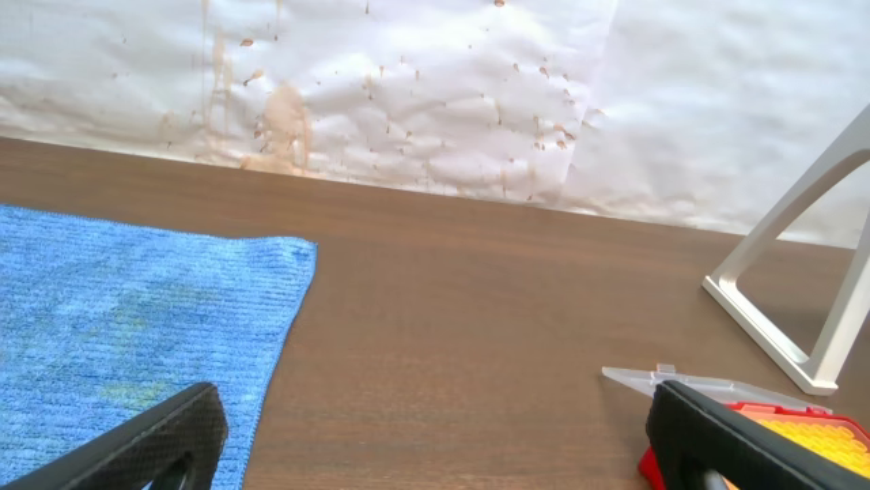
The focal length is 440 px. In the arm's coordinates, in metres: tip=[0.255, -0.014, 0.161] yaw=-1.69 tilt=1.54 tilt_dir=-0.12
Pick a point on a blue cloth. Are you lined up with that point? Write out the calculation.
Blue cloth: pixel (146, 311)
Where the gripper would land if lowered straight down: below the image
Gap right in the image ~ -0.203 m
Gap up in the image ~ 0.190 m
Image right, in the arm's axes = (cos(yaw), sin(yaw)) = (cos(-1.69), sin(-1.69)) = (-0.119, -0.993)
Image up, in the arm's axes = (-sin(yaw), cos(yaw)) = (0.993, -0.119)
Move = gap right * image right + gap up * image up = -0.203 * (-0.119, -0.993) + 0.190 * (0.993, -0.119) = (0.213, 0.179) m
Target = tip + move = (0.255, -0.014) + (0.213, 0.179) = (0.468, 0.165) m
Distance to move = sqrt(0.213**2 + 0.179**2) = 0.278 m
Lined up (within 0.02 m)? 0.278 >= 0.02, so no
